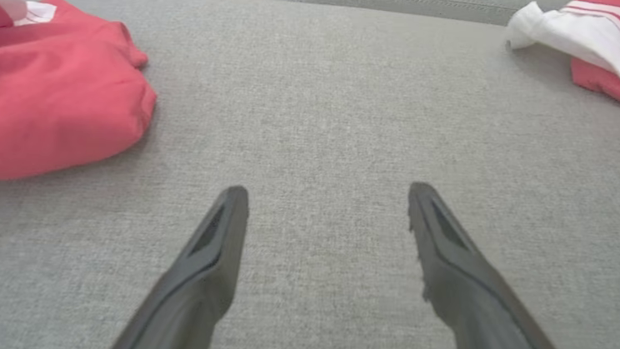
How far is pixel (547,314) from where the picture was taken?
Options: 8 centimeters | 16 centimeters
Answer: 16 centimeters
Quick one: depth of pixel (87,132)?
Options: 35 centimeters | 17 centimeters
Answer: 17 centimeters
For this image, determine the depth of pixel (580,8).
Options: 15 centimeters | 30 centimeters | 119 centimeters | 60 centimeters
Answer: 30 centimeters
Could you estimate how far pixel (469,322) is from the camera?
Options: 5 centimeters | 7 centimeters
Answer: 7 centimeters
